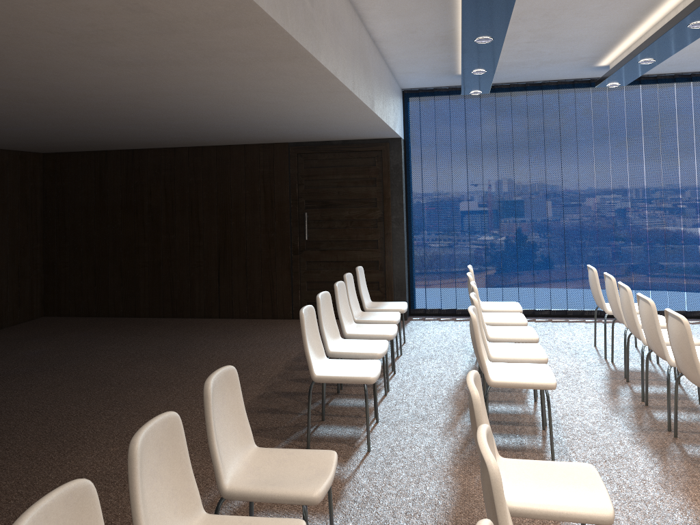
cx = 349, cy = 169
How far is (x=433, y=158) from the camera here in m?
8.27

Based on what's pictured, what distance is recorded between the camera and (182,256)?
8.61 metres

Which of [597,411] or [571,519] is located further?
[597,411]

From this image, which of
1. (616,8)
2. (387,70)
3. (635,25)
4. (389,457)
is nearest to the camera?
(389,457)

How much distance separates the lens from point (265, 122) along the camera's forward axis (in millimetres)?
6073

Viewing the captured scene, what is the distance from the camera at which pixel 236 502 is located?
334 cm

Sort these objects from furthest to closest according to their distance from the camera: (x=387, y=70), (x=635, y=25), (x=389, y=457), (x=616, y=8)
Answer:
(x=387, y=70) > (x=635, y=25) > (x=616, y=8) > (x=389, y=457)

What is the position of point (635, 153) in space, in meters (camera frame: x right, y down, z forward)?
(3.71, -0.21, 7.78)

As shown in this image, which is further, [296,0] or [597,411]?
[597,411]

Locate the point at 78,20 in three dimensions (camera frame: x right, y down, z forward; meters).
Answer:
(-1.14, -0.63, 2.52)

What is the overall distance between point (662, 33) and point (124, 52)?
413 centimetres

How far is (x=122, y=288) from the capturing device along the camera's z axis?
28.8 ft

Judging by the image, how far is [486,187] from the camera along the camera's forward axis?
8095 millimetres

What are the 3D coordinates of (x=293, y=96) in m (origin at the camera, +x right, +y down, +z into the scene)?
(-0.43, -0.56, 4.55)

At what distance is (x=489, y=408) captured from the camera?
4.69 metres

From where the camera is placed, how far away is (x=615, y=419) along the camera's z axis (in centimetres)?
440

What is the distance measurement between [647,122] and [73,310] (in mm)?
8478

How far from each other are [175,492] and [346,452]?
1.95 metres

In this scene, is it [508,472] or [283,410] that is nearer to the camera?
[508,472]

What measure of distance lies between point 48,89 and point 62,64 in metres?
0.82

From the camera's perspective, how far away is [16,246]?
27.8ft

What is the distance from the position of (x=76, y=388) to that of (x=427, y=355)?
3.41 metres

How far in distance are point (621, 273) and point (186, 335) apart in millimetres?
5611
